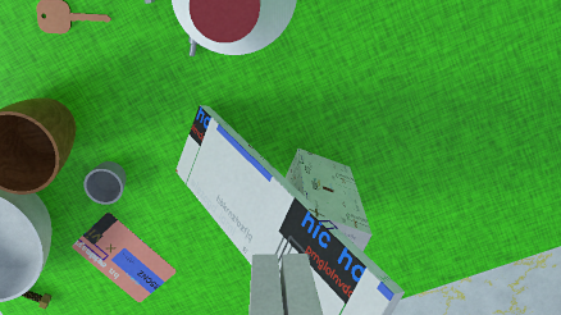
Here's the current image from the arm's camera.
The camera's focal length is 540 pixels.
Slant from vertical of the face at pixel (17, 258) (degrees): 90
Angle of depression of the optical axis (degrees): 67
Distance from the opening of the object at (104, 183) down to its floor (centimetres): 1.7
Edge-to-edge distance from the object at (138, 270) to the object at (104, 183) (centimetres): 2.2
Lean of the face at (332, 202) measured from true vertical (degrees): 0
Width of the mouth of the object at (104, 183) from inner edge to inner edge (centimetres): 2.9
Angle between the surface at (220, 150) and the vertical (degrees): 37
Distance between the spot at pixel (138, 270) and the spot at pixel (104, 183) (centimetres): 9.5
